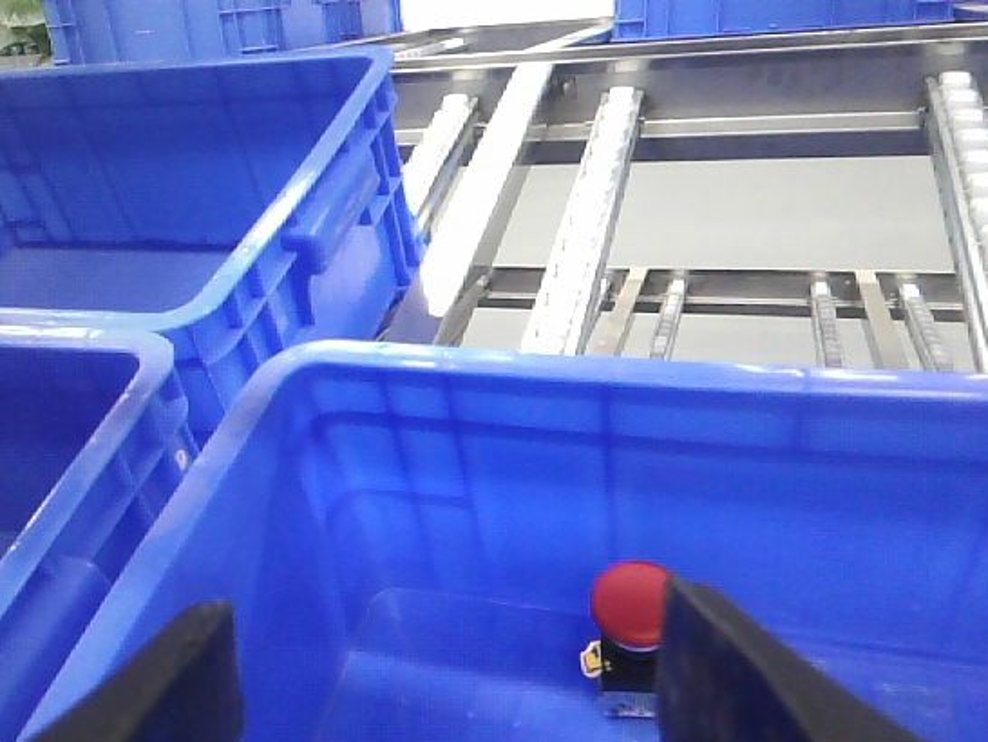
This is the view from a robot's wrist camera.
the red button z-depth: 34.8cm.
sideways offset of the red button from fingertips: Right by 7.6cm.
